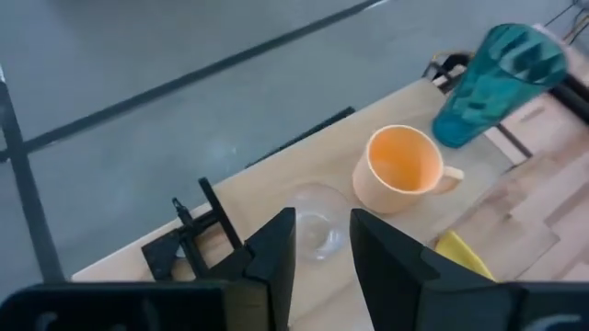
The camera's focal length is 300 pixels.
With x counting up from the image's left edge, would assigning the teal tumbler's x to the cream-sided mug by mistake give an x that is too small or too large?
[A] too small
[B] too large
[B] too large
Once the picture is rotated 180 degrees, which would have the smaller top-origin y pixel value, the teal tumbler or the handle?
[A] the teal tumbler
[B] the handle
[B] the handle
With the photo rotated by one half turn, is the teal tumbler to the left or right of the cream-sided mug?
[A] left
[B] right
[A] left
